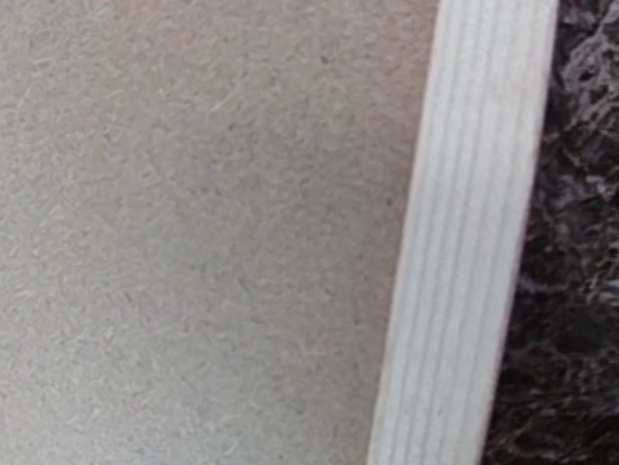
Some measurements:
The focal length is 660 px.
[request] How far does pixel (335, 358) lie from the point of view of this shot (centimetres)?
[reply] 10.2 centimetres
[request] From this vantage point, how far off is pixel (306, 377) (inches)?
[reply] 4.1 inches
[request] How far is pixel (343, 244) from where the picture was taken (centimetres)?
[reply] 10.1 centimetres
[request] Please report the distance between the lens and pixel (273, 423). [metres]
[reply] 0.105 metres
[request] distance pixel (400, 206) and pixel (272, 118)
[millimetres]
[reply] 25 millimetres
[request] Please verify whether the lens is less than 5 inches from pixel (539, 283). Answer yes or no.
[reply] yes
